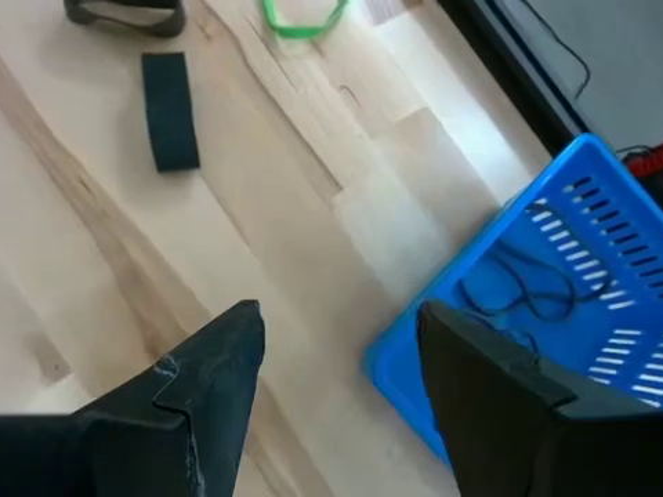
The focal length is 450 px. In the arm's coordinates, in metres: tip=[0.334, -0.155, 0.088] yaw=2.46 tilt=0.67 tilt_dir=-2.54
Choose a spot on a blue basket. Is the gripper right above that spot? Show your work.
Blue basket: at (648, 337)
Spot straight below the gripper: (280, 343)
Error right in the picture ≈ 0.185 m
Error up in the picture ≈ 0.003 m
Picture right, in the arm's axes = (cos(yaw), sin(yaw)) = (cos(2.46), sin(2.46)) = (-0.777, 0.630)
Picture up, in the arm's axes = (-sin(yaw), cos(yaw)) = (-0.630, -0.777)
Move = error right × picture right + error up × picture up = 0.185 × (-0.777, 0.630) + 0.003 × (-0.630, -0.777) = (-0.146, 0.114) m
New position = tip + move = (0.334, -0.155) + (-0.146, 0.114) = (0.188, -0.041) m
Distance to move = √((-0.146)² + 0.114²) = 0.185 m
Lined up (within 0.02 m)? 0.185 ≥ 0.02, so no
